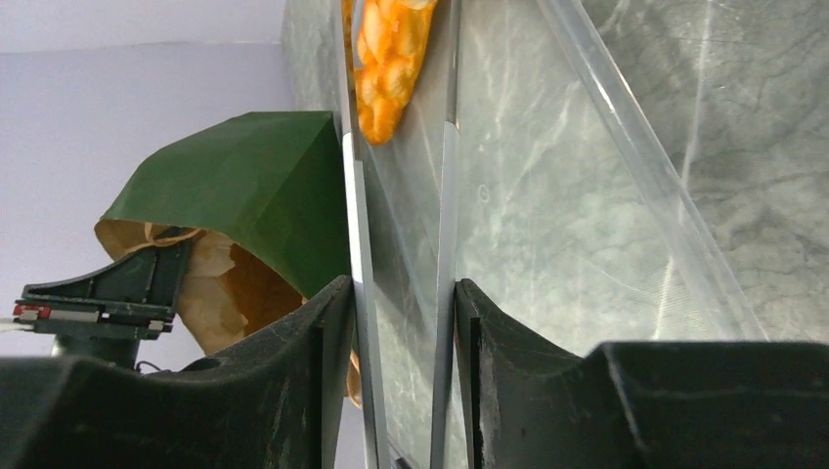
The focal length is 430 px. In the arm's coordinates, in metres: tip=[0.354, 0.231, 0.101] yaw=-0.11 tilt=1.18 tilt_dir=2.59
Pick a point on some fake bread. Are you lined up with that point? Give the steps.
Fake bread: pixel (392, 36)
Spot straight below the gripper: (599, 237)
Offset right in the image ≈ -0.143 m
Offset up in the image ≈ 0.075 m
Image right, in the arm's axes = (cos(yaw), sin(yaw)) = (cos(-0.11), sin(-0.11)) = (0.994, -0.110)
Image up, in the arm's axes = (-sin(yaw), cos(yaw)) = (0.110, 0.994)
Move = offset right × image right + offset up × image up = -0.143 × (0.994, -0.110) + 0.075 × (0.110, 0.994) = (-0.134, 0.090) m
Goal = tip + move = (0.354, 0.231) + (-0.134, 0.090) = (0.220, 0.321) m
Length of the move = √((-0.134)² + 0.090²) = 0.161 m
Lined up (within 0.02 m)? 0.161 ≥ 0.02, so no
